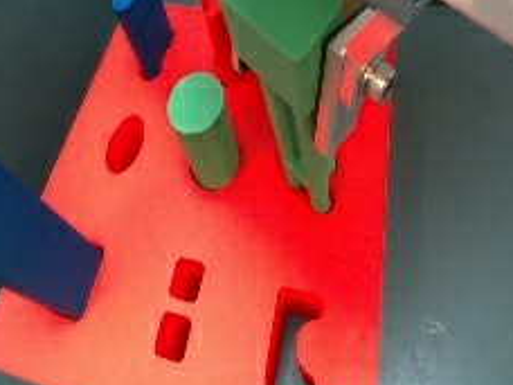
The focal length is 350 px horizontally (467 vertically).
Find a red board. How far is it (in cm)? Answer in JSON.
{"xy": [176, 336], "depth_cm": 21.1}
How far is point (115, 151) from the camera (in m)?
0.263
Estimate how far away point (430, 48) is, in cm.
32.2
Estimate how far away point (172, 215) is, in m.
0.225
